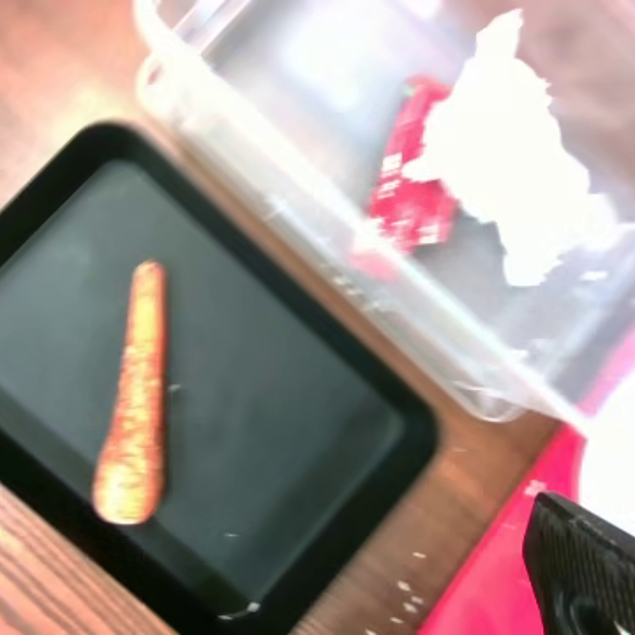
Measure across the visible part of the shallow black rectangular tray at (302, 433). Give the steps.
Real span ~ 19.5 cm
Edge pixels: (49, 520), (277, 267)
Apparent span = sqrt((277 - 49)**2 + (520 - 267)**2) = 341 px
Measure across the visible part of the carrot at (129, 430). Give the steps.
Real span ~ 13.1 cm
Edge pixels: (128, 523), (131, 290)
Apparent span = sqrt((131 - 128)**2 + (523 - 290)**2) = 233 px
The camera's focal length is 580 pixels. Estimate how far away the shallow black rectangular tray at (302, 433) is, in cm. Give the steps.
Distance from the camera = focal length * real span / apparent span = 580 * 19.5 / 341 = 33.2 cm
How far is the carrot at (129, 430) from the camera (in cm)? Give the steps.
Distance from the camera = focal length * real span / apparent span = 580 * 13.1 / 233 = 32.6 cm
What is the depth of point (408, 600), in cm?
36.5
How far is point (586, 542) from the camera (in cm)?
7.8
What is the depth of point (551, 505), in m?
0.088
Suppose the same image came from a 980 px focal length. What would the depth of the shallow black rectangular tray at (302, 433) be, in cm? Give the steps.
Distance from the camera = focal length * real span / apparent span = 980 * 19.5 / 341 = 56.0 cm
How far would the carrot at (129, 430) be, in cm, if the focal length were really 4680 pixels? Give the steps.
Distance from the camera = focal length * real span / apparent span = 4680 * 13.1 / 233 = 263.1 cm
